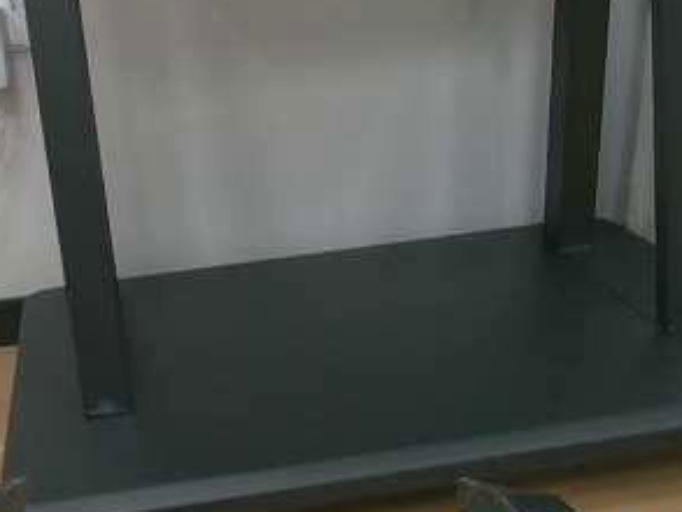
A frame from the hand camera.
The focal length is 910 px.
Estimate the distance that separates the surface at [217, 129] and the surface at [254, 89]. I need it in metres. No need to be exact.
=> 0.06 metres.
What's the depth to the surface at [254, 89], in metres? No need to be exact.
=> 1.03 metres.
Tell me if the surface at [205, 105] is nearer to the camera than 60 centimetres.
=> Nope.
